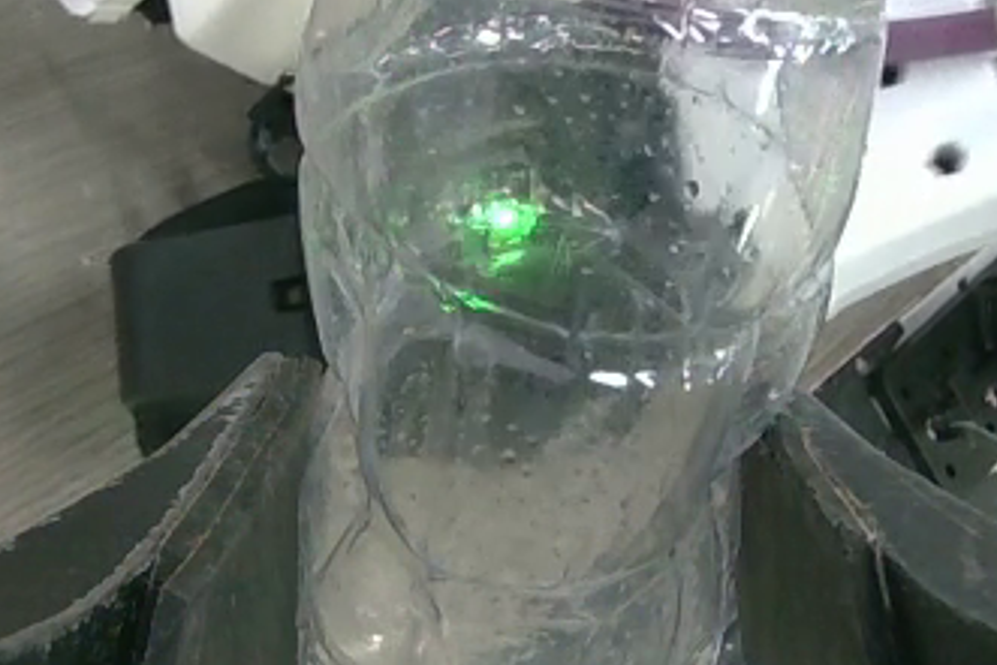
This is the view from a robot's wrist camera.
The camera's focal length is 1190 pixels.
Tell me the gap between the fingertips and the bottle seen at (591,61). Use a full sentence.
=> The bottle seen at (591,61) is located 0.053 meters from the end effector's fingertips.
